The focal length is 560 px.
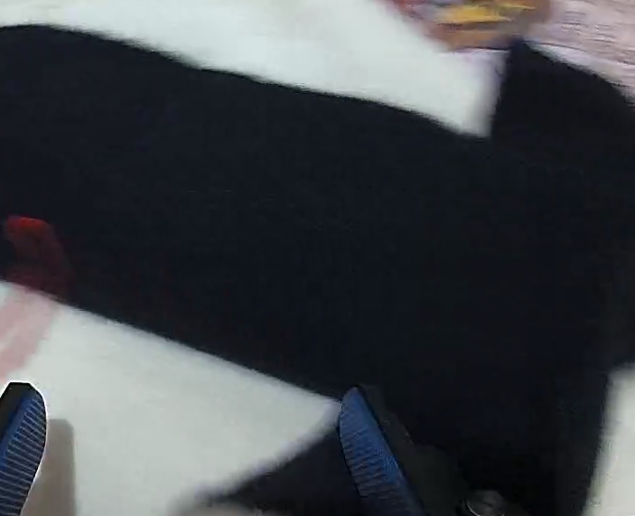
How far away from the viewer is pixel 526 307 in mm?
137

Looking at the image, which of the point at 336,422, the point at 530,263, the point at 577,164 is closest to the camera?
the point at 336,422

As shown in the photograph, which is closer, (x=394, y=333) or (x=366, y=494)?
(x=366, y=494)

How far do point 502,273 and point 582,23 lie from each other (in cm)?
20.2

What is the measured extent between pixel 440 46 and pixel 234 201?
0.110m

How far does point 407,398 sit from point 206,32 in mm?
140

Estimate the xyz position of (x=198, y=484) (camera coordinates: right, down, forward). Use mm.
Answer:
(-24, 50, 114)

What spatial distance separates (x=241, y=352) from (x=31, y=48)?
13.6 centimetres

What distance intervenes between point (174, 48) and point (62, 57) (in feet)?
0.130

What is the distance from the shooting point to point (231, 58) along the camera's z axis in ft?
0.584

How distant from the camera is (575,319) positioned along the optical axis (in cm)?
13.7

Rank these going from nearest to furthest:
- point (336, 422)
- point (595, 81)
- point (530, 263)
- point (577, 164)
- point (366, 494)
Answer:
point (366, 494) < point (336, 422) < point (530, 263) < point (577, 164) < point (595, 81)

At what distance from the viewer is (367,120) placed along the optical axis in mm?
167

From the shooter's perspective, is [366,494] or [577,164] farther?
[577,164]

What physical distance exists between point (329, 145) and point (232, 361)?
0.069 meters

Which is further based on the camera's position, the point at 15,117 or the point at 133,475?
the point at 15,117

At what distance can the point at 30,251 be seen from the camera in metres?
0.135

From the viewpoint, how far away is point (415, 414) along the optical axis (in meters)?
0.124

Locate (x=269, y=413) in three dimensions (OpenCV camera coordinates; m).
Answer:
(-0.010, 0.035, 0.123)

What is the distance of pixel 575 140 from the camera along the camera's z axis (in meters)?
0.179

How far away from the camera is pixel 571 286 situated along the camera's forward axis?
0.142 metres

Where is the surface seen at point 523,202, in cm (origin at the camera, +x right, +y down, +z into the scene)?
(6.1, -1.6, 15.5)

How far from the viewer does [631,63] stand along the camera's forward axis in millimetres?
226
